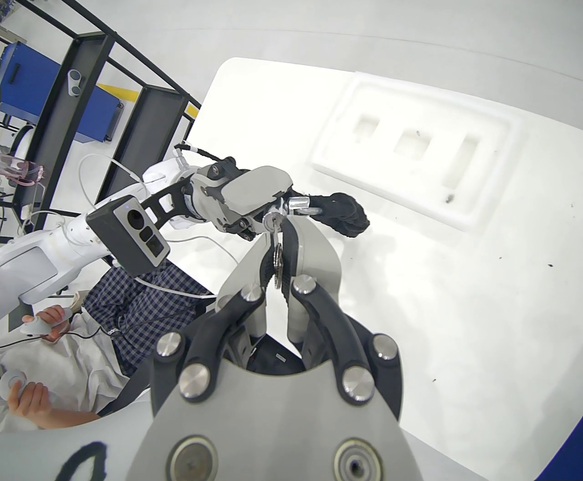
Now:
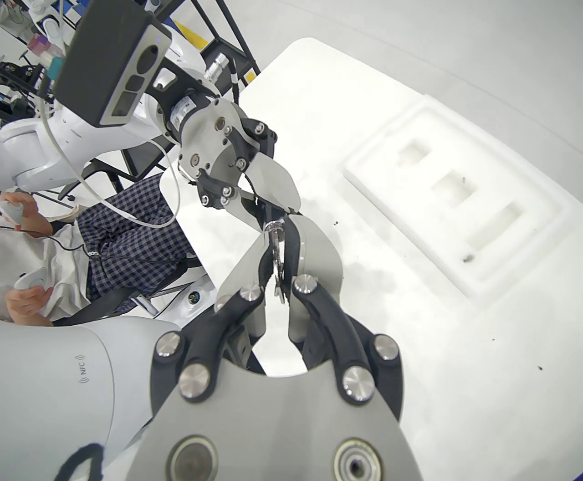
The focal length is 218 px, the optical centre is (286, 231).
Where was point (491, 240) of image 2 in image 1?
[462, 175]
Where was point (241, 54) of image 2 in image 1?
[174, 93]
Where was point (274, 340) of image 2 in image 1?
hidden
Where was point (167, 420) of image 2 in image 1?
on the gripper
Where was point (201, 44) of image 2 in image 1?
[132, 96]
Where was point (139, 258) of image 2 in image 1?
[157, 317]
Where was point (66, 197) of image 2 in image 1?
[63, 289]
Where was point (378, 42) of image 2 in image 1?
[294, 33]
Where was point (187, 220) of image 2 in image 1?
[189, 265]
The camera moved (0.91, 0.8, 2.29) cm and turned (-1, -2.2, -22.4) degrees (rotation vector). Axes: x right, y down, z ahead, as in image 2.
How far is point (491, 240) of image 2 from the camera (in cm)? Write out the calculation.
In image 1: (462, 175)
Lens distortion: too large to triangulate
Depth ≈ 31.3 cm
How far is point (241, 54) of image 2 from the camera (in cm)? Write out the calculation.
In image 1: (174, 93)
Lens distortion: too large to triangulate
Depth ≈ 94.6 cm
